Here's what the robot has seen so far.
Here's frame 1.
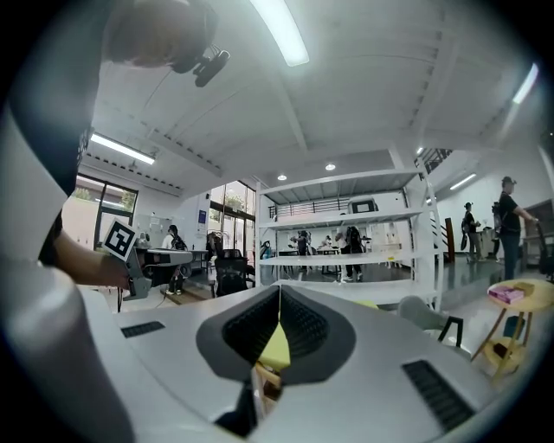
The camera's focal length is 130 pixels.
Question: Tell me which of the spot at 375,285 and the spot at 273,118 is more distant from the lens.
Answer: spot at 273,118

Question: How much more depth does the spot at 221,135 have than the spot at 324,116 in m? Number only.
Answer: 0.27

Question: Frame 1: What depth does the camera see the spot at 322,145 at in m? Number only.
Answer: 1.89

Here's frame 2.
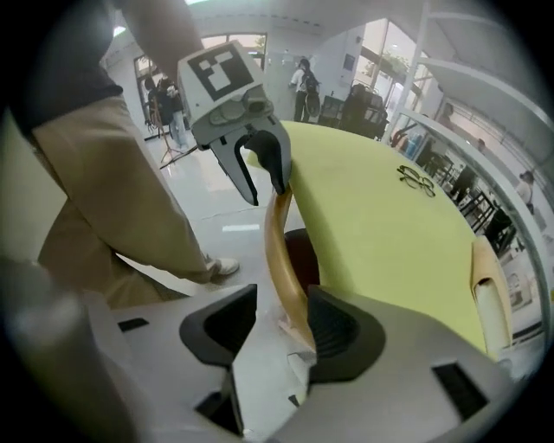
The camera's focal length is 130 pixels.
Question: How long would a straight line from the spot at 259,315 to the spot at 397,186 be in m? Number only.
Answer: 0.84

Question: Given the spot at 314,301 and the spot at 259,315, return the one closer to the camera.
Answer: spot at 314,301

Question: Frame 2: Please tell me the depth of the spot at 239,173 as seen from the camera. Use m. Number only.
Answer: 0.15

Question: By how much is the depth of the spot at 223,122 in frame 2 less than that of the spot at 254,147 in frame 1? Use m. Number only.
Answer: 2.00

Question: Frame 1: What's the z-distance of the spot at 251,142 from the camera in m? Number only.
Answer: 2.00

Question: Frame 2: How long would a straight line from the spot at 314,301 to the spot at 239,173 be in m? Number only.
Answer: 0.15

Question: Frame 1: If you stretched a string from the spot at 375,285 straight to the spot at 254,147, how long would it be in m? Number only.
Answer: 2.79

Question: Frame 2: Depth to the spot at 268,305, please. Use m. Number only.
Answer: 0.70

